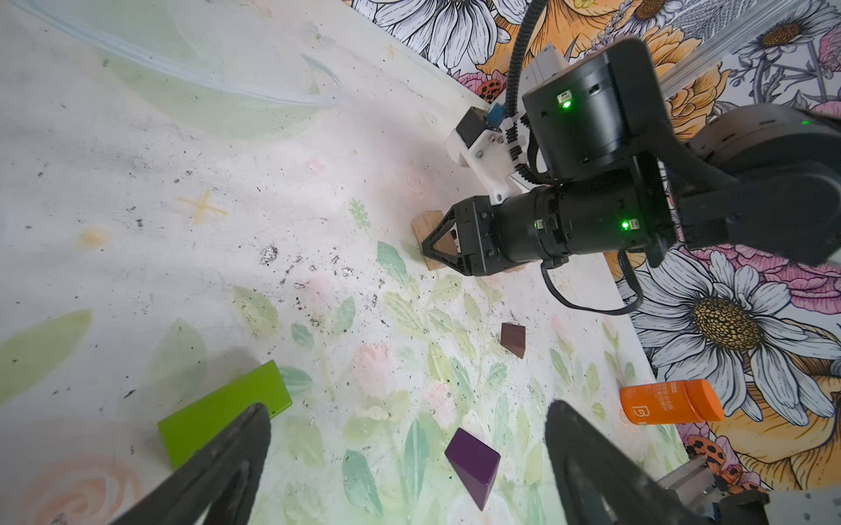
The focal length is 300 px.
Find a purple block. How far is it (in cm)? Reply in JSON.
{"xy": [471, 464], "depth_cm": 25.6}
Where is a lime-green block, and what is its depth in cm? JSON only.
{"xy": [222, 409], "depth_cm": 16.7}
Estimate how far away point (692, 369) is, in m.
0.611
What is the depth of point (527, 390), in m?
0.361
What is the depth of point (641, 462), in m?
0.440
